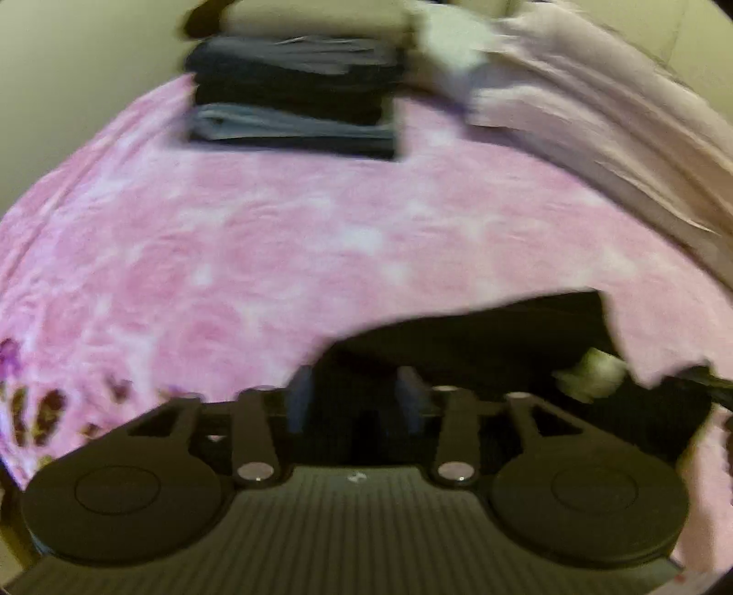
1. Please compare point (163, 147) and point (478, 306) and say which is nearer to the camera.
point (478, 306)
2. Tell me the distance from the camera to point (143, 178). (Unit: inches)
14
3. Compute the depth of point (370, 196) in camera coordinates. (Unit: inches)
15
4. What's the z-distance of point (307, 239) from the camera? (Unit: inches)
13
5. Tell which is farther away: point (255, 199) or point (165, 446).
point (255, 199)
6. how far away is point (255, 199) from point (307, 239)
(Unit: inches)
3
7. distance from point (478, 306) to point (163, 147)? (Unit: inches)
18
